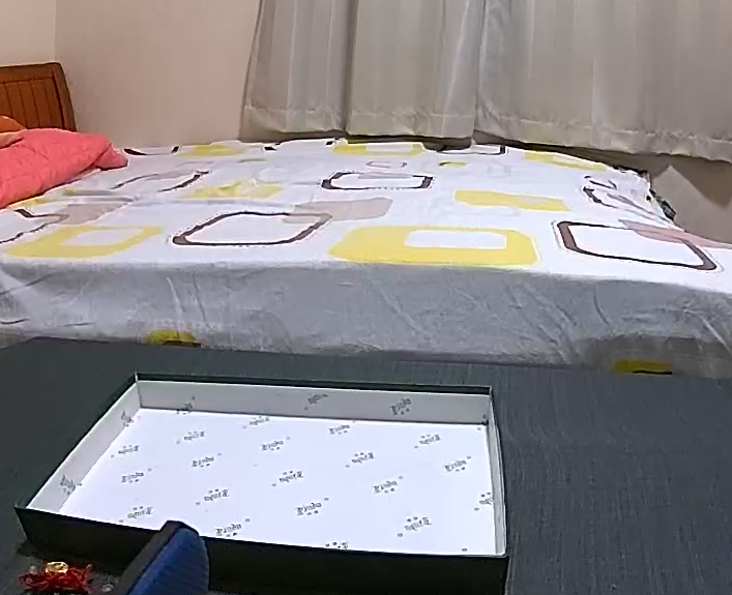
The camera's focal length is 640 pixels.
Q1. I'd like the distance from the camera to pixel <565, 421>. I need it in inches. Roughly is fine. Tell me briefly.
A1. Roughly 22 inches from the viewpoint.

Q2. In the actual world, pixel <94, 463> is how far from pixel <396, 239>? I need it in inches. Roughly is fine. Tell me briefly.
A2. Somewhere around 20 inches.

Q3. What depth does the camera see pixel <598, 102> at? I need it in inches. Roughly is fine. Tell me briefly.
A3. Depth: 74 inches.

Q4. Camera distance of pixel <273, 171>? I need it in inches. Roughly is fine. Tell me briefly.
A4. It's roughly 61 inches from the lens.

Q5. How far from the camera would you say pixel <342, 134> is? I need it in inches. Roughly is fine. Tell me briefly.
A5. Depth: 84 inches.

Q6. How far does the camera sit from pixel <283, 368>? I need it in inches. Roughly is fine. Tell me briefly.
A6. 28 inches.

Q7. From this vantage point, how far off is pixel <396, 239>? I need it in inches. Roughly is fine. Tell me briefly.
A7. Approximately 34 inches.

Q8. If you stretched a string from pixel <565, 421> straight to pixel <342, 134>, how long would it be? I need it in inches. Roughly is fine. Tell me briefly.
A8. About 68 inches, straight-line.

